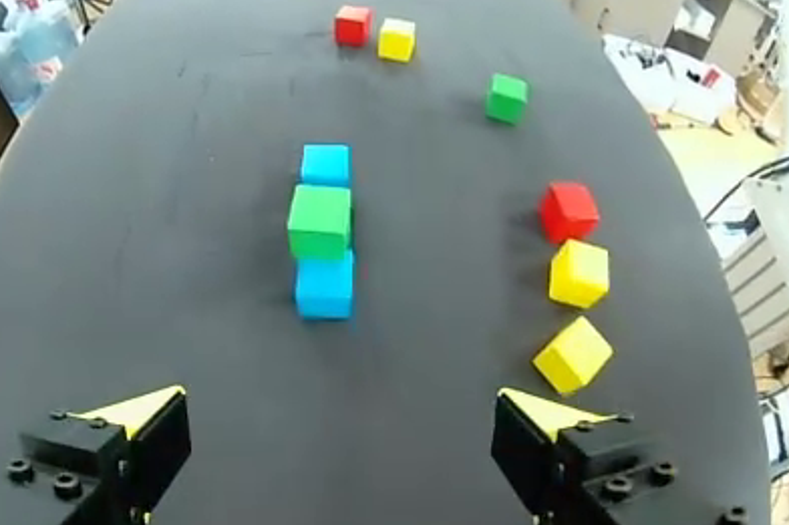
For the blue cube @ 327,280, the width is 1.2 inches.
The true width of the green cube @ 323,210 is 1.2 inches.
